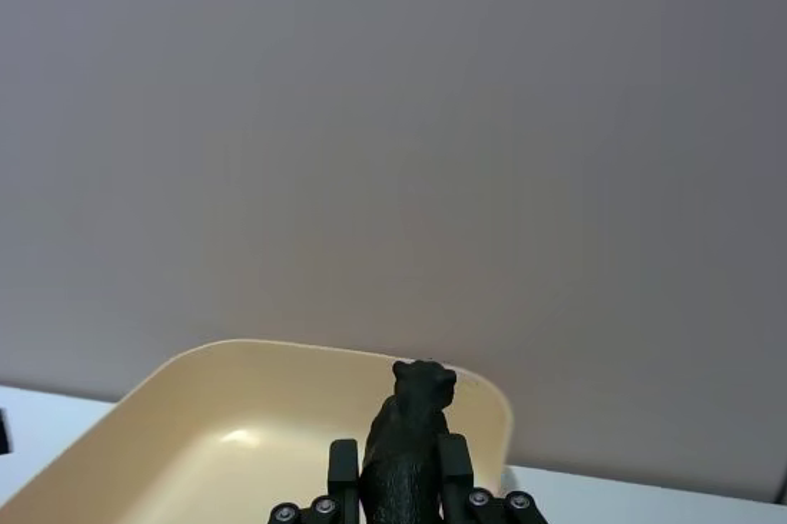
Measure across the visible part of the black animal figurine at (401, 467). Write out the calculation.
Actual span ≈ 2.1 cm
Opposite edges: (363, 465), (439, 469)
Apparent span = √((439 - 363)² + (469 - 465)²) = 76 px
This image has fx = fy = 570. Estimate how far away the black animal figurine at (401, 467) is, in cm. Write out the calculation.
Depth = focal length × actual span / apparent span = 570 × 2.1 / 76 = 15.8 cm
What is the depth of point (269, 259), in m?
0.363
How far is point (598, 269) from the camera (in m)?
0.300
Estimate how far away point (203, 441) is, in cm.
42.4
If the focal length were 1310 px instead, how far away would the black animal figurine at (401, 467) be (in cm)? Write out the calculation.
Depth = focal length × actual span / apparent span = 1310 × 2.1 / 76 = 36.2 cm
